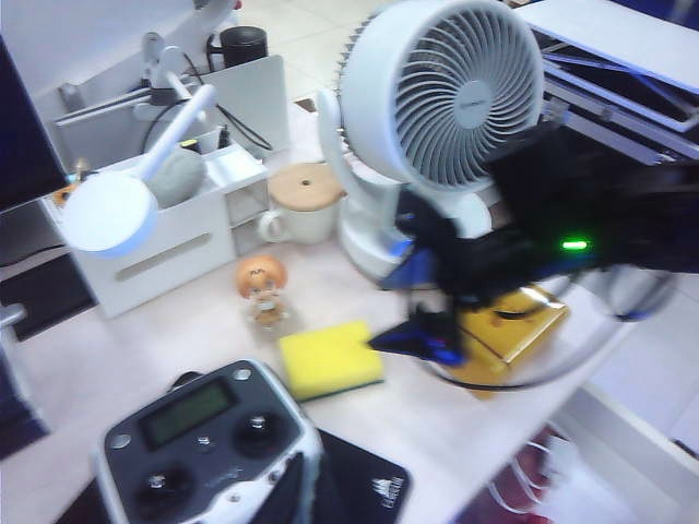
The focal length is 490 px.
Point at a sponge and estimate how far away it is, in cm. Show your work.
Location: (329, 360)
Opposite edges: (325, 329), (338, 392)
Size in pixels = √((338 - 325)² + (392 - 329)²) = 64 px
Physical size ≈ 7.2 cm
Distance from the camera = focal length × physical size / size in pixels = 490 × 7.2 / 64 = 55.1 cm
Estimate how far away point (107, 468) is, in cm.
42.3
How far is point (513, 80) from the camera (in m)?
0.512
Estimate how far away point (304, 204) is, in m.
0.642
